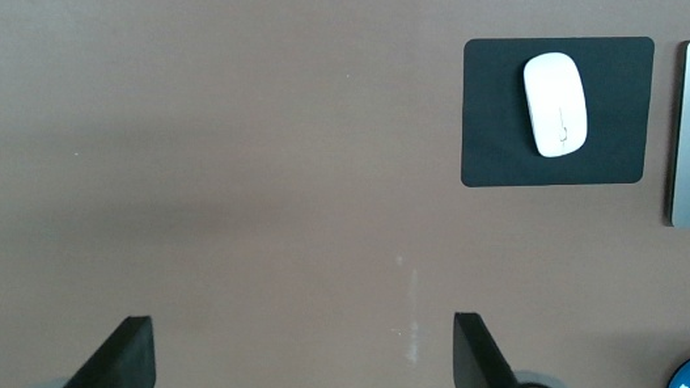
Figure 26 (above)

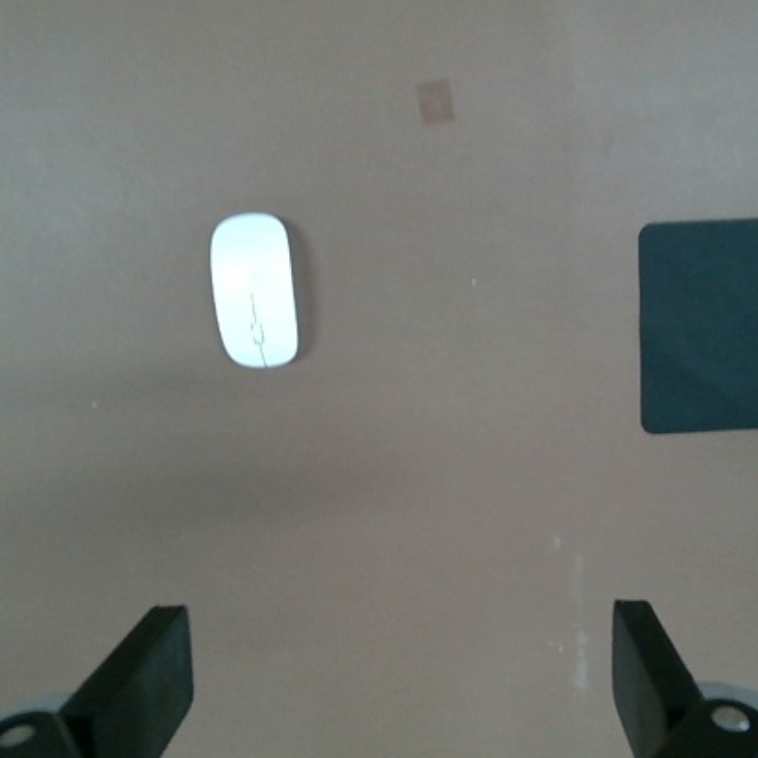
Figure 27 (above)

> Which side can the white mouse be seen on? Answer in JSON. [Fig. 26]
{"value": "right"}
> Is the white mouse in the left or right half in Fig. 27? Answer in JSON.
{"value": "left"}
